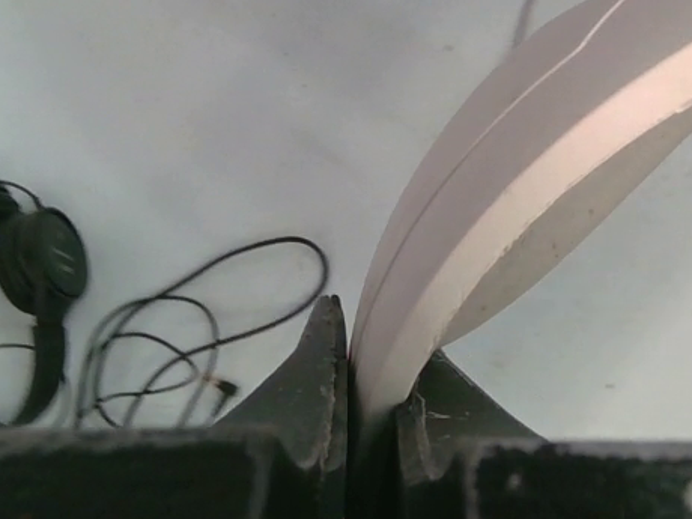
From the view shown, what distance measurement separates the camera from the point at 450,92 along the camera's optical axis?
1.416 feet

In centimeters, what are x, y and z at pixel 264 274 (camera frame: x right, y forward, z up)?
(-5.5, 44.4, -1.0)

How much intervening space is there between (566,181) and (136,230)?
43.5cm

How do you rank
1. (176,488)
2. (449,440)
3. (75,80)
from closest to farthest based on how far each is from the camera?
(176,488) < (449,440) < (75,80)

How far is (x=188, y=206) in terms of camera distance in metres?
0.468

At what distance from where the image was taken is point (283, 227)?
0.446m

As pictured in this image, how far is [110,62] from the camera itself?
0.508 meters

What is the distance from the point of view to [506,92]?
0.095m

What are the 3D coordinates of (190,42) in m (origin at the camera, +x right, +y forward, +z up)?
(-0.117, 0.492, 0.165)

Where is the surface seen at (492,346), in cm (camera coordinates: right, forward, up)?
(9.1, 39.6, -5.4)

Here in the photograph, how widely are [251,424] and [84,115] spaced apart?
484 millimetres

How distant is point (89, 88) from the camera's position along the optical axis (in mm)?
509

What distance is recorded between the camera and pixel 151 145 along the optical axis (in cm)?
48.5

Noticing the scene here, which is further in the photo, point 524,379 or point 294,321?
point 294,321

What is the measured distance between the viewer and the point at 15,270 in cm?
42.2

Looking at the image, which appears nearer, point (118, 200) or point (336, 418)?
point (336, 418)

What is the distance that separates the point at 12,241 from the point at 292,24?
0.790 ft

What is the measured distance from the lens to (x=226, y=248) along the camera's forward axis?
0.455 meters

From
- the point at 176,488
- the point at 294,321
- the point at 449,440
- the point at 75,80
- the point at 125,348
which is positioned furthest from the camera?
the point at 75,80

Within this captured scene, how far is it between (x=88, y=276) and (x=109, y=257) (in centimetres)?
1.9

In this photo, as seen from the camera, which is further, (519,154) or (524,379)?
(524,379)

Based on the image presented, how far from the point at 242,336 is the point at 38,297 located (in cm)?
13.1

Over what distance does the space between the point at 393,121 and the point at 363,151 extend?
0.096 feet
